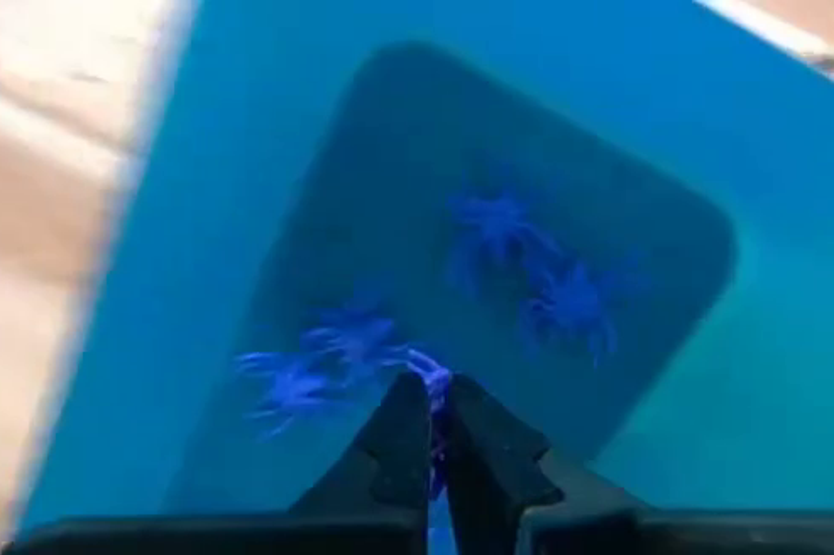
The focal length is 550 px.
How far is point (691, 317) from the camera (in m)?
0.137
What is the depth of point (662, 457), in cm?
15.0
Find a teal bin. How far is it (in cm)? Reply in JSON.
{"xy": [691, 158], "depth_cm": 12.6}
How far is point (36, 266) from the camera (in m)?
0.150
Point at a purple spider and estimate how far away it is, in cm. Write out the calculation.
Position in the image: (296, 398)
Endpoints: (267, 352), (298, 417)
Apparent size = sqrt((298 - 267)**2 + (417 - 352)**2) = 72 px
True size ~ 2.0 cm
Depth = focal length * true size / apparent size = 550 * 2.0 / 72 = 15.3 cm
